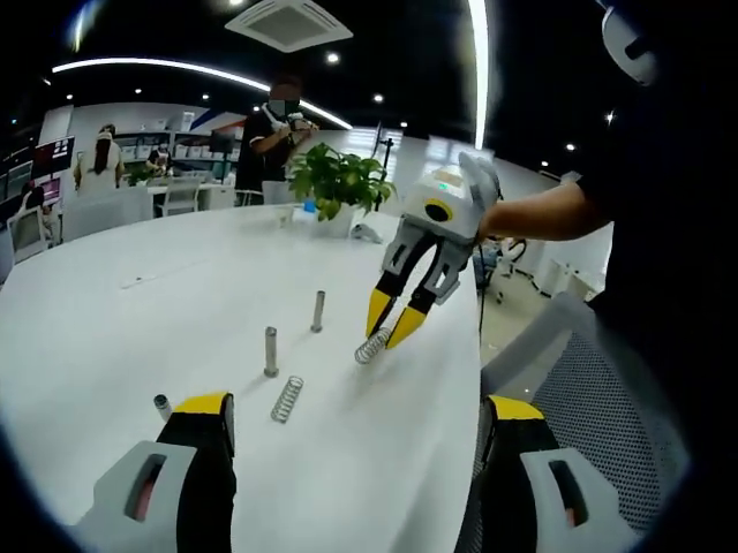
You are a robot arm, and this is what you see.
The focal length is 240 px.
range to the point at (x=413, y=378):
27.5 centimetres
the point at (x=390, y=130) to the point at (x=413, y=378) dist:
544.2 centimetres
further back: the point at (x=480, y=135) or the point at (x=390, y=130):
The point at (x=390, y=130)
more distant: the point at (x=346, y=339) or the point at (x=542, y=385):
The point at (x=346, y=339)
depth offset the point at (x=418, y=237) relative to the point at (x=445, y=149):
-401.4 centimetres
